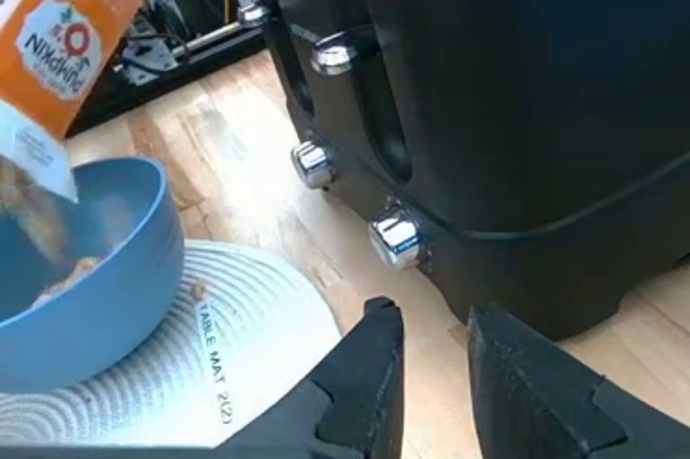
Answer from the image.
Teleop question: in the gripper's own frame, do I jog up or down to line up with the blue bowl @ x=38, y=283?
down
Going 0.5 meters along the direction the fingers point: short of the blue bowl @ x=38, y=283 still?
no
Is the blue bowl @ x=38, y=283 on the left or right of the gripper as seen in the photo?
left
